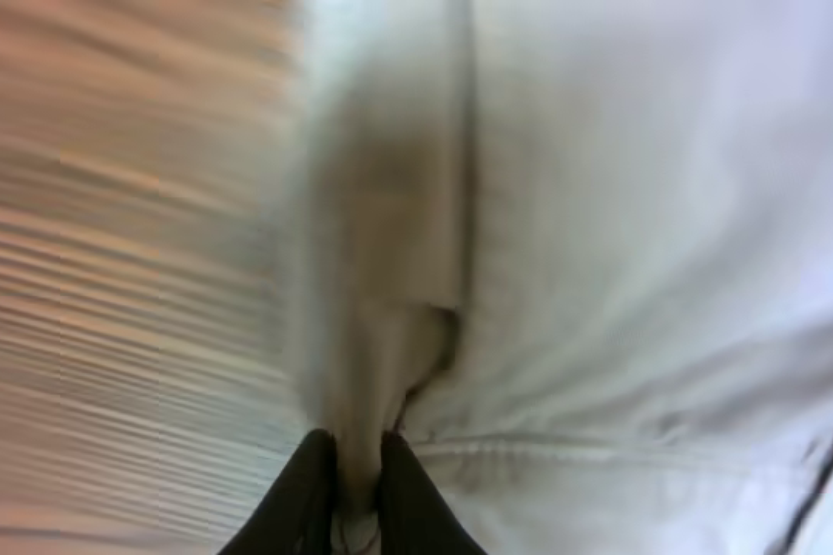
The lateral offset of the beige cloth at pixel x=656, y=255 from the gripper fingertips is 0.069 m to the right.
To point right at the beige cloth at pixel x=656, y=255, the image-frame shift for the gripper is up.
Looking down the gripper's axis, the fingertips are behind the beige cloth at pixel x=656, y=255 by 0.033 m.
